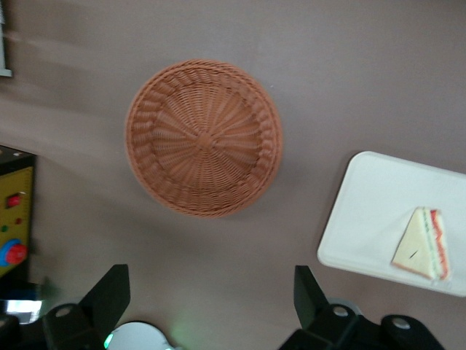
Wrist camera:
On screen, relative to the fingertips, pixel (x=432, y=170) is higher.
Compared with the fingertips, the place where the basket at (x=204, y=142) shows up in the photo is higher.
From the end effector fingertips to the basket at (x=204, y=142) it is 42.1 cm.
